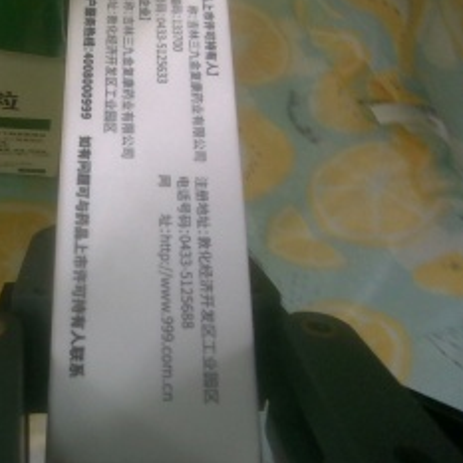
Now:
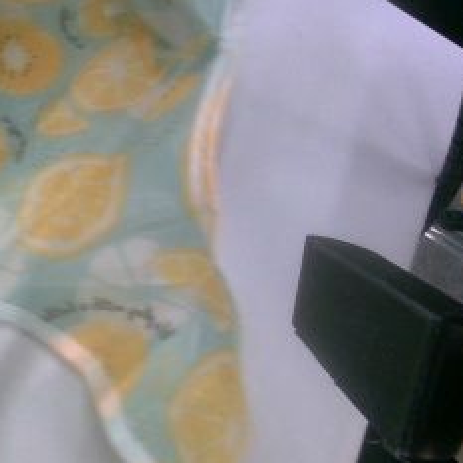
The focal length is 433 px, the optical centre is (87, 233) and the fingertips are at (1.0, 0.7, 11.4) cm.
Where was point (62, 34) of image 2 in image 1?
[292, 126]
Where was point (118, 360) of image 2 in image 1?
out of view
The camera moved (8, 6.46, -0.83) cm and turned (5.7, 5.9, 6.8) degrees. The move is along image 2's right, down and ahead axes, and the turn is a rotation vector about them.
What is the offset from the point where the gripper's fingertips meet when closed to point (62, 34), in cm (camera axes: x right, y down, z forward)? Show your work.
Match in image 1: (292, 126)
Lens distortion: small
Corrected for the turn = (292, 126) rotated by (-5.7, -5.9, -6.8) degrees = (226, 155)
Disparity in x = 226 - 62 = 164 px
Pixels from centre = 226 - 87 = 139 px
Depth = (focal length × move right - pixels from centre × move ahead) / disparity = (433 × 8 - 139 × (-0.83)) / 164 = (3464 - (-115.37)) / 164 = 3579.37 / 164 = 21.8 cm
Right of the camera = (x - centre x) × depth / focal length = (62 - 87) × 21.8 / 433 = -1.3 cm
Down from the camera = (y - centre y) × depth / focal length = (34 - 233) × 21.8 / 433 = -10.0 cm
From the fingertips = (right, down, depth) - fingertips = (-1.3, -10.0, 21.8) - (1.0, 0.7, 11.4) = (-2.3, -10.7, 10.4) cm
Would closing now pinch that exact spot? no
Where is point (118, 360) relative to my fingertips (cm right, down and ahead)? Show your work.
Match in image 1: out of view, so can't triangulate
Depth by eye ≈ 16.4 cm
Right of the camera = (x - centre x) × depth / focal length = (118 - 87) × 16.4 / 433 = 1.2 cm
Down from the camera = (y - centre y) × depth / focal length = (360 - 233) × 16.4 / 433 = 4.8 cm
From the fingertips = (right, down, depth) - fingertips = (1.2, 4.8, 16.4) - (1.0, 0.7, 11.4) = (0.2, 4.1, 5.0) cm
Would closing now pinch that exact spot? no
